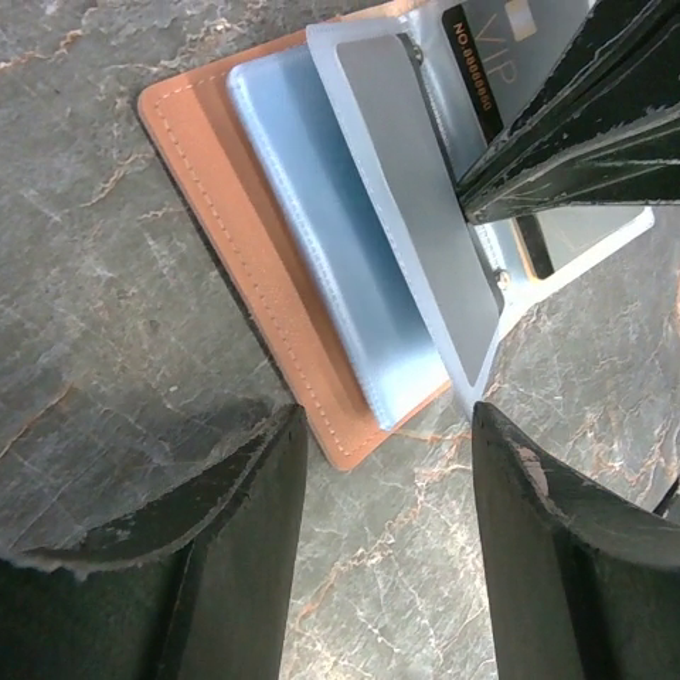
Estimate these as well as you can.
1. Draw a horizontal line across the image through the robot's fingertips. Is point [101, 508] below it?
Yes
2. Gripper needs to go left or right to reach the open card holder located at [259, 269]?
Left
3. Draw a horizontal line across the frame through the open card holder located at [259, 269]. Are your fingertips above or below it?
Below
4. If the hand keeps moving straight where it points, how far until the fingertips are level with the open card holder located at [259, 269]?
1.1 inches
